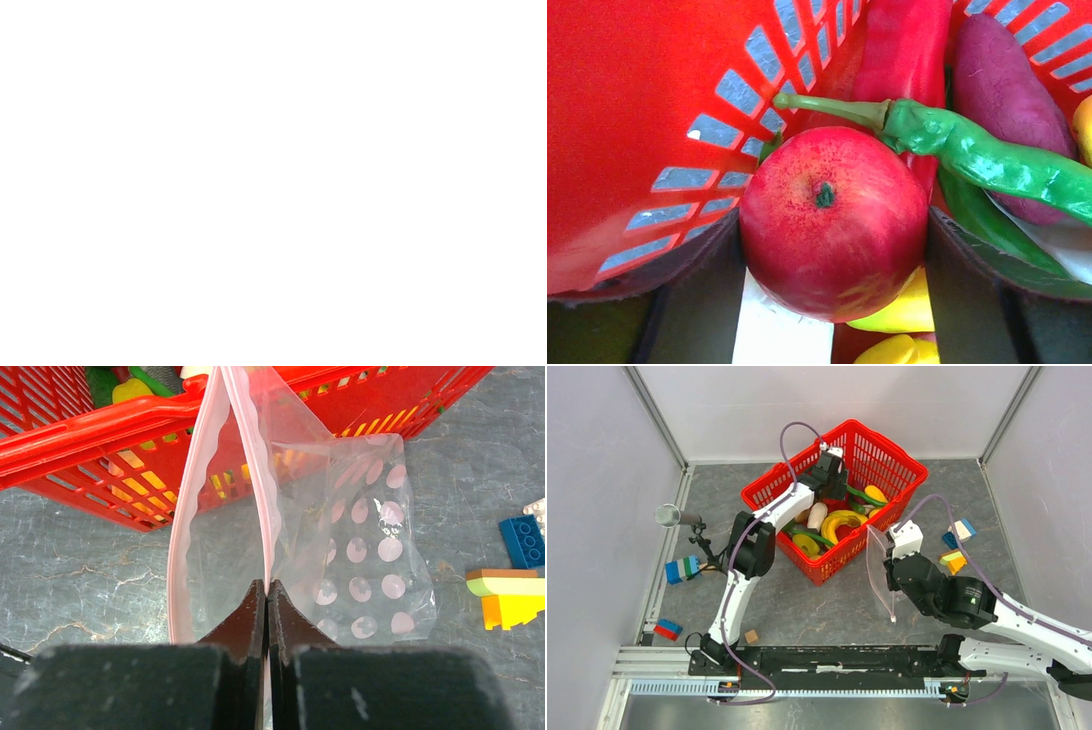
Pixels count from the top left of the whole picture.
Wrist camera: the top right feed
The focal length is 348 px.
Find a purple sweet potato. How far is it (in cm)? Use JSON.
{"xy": [1009, 91], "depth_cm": 15.9}
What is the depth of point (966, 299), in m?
0.097
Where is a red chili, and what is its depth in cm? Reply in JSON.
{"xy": [905, 34], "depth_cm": 15.9}
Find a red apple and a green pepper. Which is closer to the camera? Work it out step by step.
Red apple: pixel (833, 220), depth ~ 11.0 cm
Green pepper: pixel (1018, 167), depth ~ 14.2 cm
Depths: 11.0 < 14.2
Closer: red apple
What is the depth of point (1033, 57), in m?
0.180
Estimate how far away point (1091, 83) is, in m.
0.171
